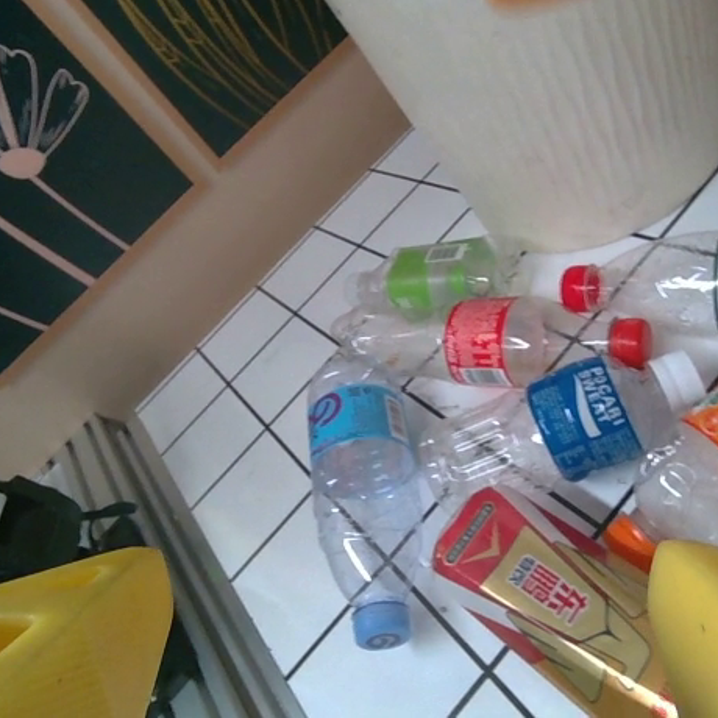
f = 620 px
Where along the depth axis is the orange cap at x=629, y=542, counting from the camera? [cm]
Roughly 30.0 centimeters
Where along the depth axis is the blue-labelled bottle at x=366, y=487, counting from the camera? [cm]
Roughly 37.4 centimeters
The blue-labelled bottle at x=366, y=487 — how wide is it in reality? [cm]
Roughly 6.7 centimeters
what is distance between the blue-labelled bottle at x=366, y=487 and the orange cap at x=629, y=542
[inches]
Roughly 6.0 inches
